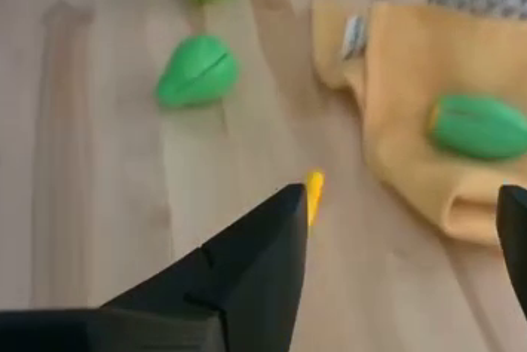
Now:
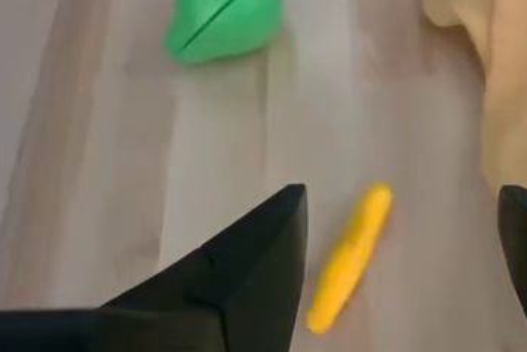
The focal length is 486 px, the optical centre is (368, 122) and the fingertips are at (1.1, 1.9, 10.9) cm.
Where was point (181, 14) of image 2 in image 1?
[172, 73]
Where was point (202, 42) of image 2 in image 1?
[187, 91]
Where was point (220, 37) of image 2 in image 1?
[201, 88]
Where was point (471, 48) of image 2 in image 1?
[351, 99]
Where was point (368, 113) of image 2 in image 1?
[295, 136]
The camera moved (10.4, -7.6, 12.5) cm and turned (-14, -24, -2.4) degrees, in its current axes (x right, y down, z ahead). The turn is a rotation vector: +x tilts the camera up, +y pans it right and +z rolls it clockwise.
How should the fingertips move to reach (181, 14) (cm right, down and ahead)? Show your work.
Same point in image 1: (172, 73)
Lens distortion: small
With the camera's turn undone = (172, 73) rotated by (14, 24, 2.4) degrees = (386, -50)
Parallax in x = 386 - 181 = 205 px
Pixels from centre = 386 - 368 = 18 px
Depth = (focal length * move right - pixels from centre * move ahead) / parallax = (486 * 10.4 - 18 * 12.5) / 205 = (5054.4 - 225) / 205 = 4829.4 / 205 = 23.6 cm
Right of the camera = (x - centre x) * depth / focal length = (181 - 368) * 23.6 / 486 = -9.1 cm
Down from the camera = (y - centre y) * depth / focal length = (14 - 122) * 23.6 / 486 = -5.2 cm
From the fingertips = (right, down, depth) - fingertips = (-9.1, -5.2, 23.6) - (1.1, 1.9, 10.9) = (-10.2, -7.1, 12.7) cm
Between the fingers? no
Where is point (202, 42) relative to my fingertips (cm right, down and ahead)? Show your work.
Same point in image 1: (187, 91)
Lens distortion: small
With the camera's turn undone = (187, 91) rotated by (14, 24, 2.4) degrees = (400, -32)
Parallax in x = 400 - 202 = 198 px
Pixels from centre = 400 - 368 = 32 px
Depth = (focal length * move right - pixels from centre * move ahead) / parallax = (486 * 10.4 - 32 * 12.5) / 198 = (5054.4 - 400) / 198 = 4654.4 / 198 = 23.5 cm
Right of the camera = (x - centre x) * depth / focal length = (202 - 368) * 23.5 / 486 = -8.0 cm
Down from the camera = (y - centre y) * depth / focal length = (42 - 122) * 23.5 / 486 = -3.9 cm
From the fingertips = (right, down, depth) - fingertips = (-8.0, -3.9, 23.5) - (1.1, 1.9, 10.9) = (-9.1, -5.8, 12.6) cm
Between the fingers? no
